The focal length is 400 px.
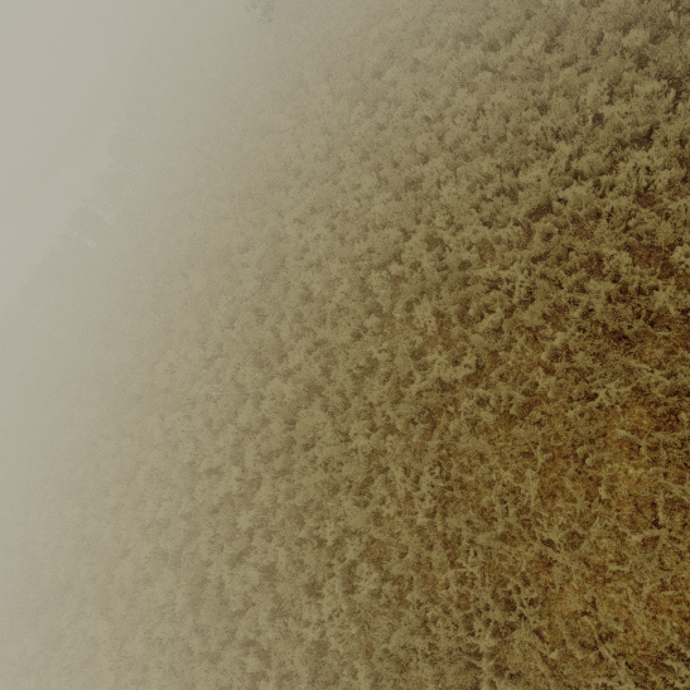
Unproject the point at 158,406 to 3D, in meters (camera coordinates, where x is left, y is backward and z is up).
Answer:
(6.20, -13.89, -2.05)

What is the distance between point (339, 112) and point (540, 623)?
14583 millimetres

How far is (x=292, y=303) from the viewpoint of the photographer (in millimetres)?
11143

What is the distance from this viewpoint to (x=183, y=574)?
1027 centimetres

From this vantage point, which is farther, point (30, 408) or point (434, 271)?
point (30, 408)

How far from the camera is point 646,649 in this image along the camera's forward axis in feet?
16.3

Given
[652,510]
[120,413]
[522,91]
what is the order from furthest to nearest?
[120,413]
[522,91]
[652,510]

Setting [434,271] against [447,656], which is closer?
[447,656]

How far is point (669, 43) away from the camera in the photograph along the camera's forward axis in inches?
264

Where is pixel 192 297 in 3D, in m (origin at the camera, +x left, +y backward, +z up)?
(5.70, -15.46, 1.83)

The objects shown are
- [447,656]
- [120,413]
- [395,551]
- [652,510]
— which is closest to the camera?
[652,510]

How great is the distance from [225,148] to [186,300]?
7.47 metres

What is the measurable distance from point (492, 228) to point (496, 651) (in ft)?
24.0

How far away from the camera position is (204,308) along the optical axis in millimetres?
13953

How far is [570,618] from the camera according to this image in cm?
552

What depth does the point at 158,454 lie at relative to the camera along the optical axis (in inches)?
496

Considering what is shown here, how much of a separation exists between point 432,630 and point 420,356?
477 cm

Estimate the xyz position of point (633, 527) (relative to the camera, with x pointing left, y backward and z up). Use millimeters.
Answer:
(-3999, -5434, -2521)

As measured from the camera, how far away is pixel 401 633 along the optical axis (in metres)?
6.47

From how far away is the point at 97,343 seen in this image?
19.7 m

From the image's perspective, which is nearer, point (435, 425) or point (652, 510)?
point (652, 510)
